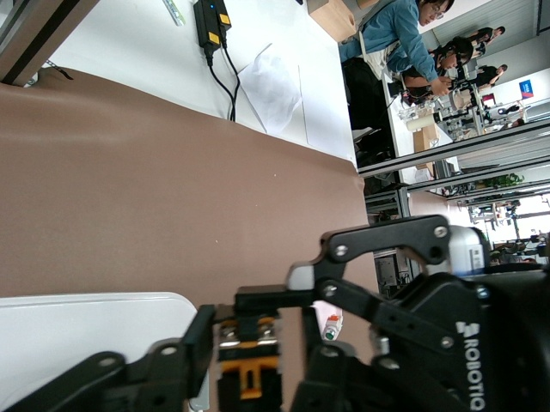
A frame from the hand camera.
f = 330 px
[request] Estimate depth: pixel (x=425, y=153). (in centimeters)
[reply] Looks like 125 cm.
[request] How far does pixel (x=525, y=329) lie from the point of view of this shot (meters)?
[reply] Somewhere near 0.13 m.
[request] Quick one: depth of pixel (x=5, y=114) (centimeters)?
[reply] About 44 cm from the camera.
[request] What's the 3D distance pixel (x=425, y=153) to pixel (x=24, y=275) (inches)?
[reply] roughly 49 in
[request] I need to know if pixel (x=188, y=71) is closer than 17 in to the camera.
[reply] no
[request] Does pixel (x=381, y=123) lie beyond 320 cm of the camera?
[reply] no
